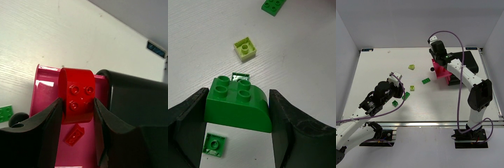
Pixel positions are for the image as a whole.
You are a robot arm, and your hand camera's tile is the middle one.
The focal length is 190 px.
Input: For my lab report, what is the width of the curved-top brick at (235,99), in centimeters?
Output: 4.2 centimeters
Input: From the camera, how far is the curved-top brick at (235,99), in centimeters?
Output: 12.6 centimeters
